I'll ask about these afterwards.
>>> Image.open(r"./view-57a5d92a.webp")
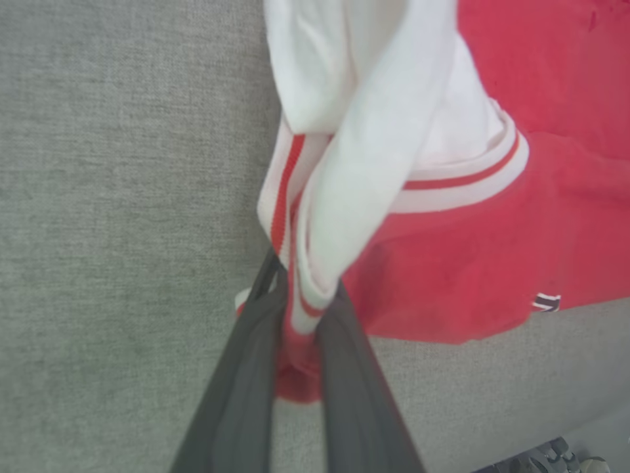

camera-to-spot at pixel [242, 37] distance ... 0.130 m
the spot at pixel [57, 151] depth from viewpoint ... 0.107 m
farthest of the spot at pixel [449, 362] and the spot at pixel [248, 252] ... the spot at pixel [449, 362]
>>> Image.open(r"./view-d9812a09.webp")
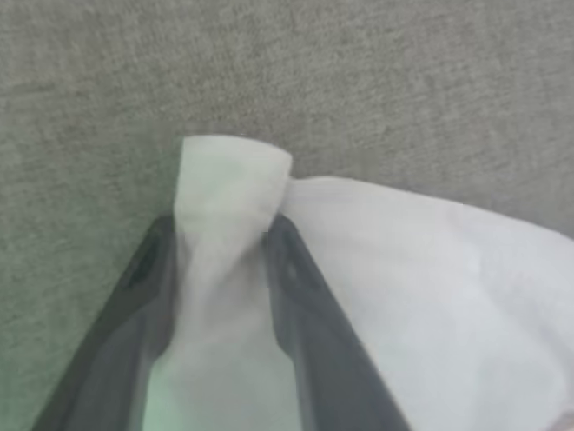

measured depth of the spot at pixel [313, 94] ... 0.087 m
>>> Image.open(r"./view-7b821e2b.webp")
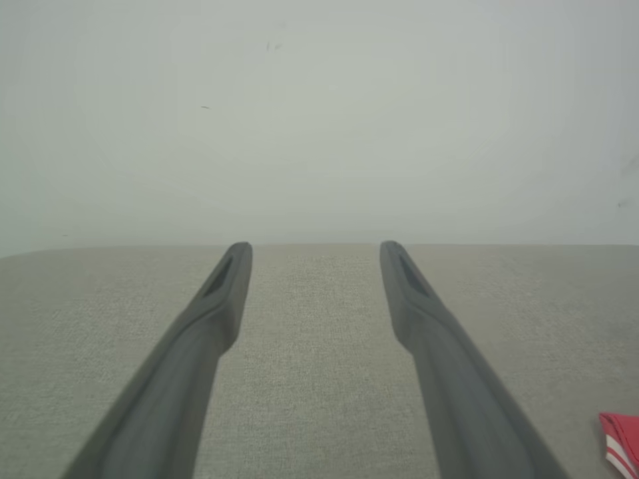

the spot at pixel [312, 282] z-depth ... 0.366 m
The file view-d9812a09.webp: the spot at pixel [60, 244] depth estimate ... 0.076 m
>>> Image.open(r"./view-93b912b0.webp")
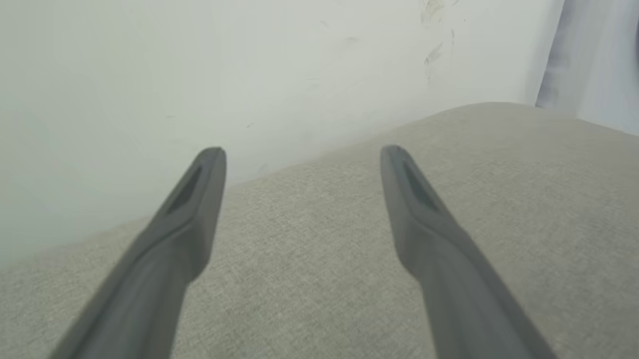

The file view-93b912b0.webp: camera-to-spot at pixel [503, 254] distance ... 0.240 m
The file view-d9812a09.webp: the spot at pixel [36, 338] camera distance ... 0.078 m
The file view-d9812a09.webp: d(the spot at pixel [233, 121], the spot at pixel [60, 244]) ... 0.041 m
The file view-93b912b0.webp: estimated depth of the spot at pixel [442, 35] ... 0.633 m
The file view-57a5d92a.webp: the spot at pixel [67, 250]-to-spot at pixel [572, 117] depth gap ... 0.082 m
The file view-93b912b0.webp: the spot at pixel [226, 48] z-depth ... 0.414 m
